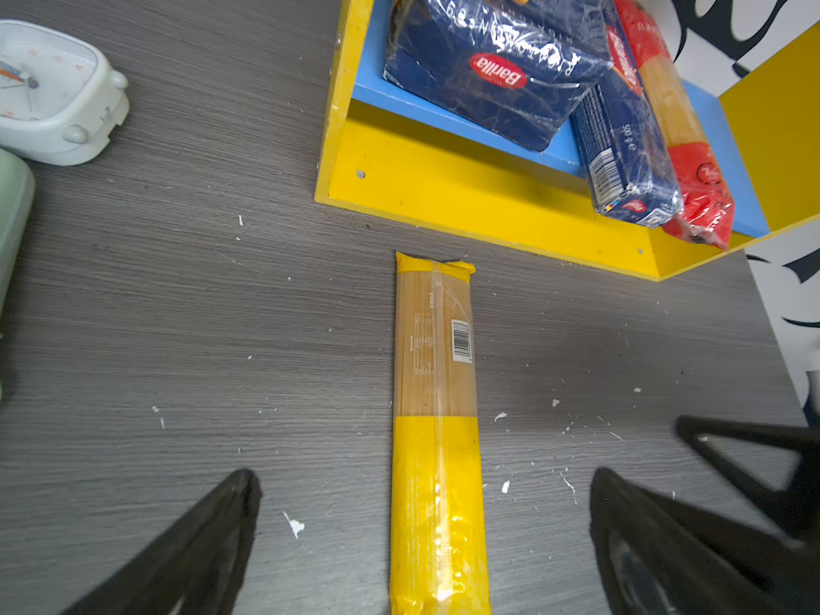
gap between jaw tips and the Barilla rigatoni block? Roughly is fine. Reply in plain English. Answer: The gap from the gripper tips to the Barilla rigatoni block is around 22 cm.
The white alarm clock sideways from the fingers: how far? Roughly is fine. Reply in plain English. Answer: The lateral offset of the white alarm clock from the gripper fingertips is 28 cm left.
How much more forward travel do the fingers need to be level with the white alarm clock? Roughly is fine. Reply in plain English. Answer: The gripper's remaining advance to be level with the white alarm clock is 23 cm.
Give the vertical distance between the gripper's pointing direction and the white alarm clock in the hand-mounted camera view. Roughly is fine. Reply in plain English. Answer: In the gripper's own frame, the white alarm clock's up/down displacement from the approach line is 10 cm up.
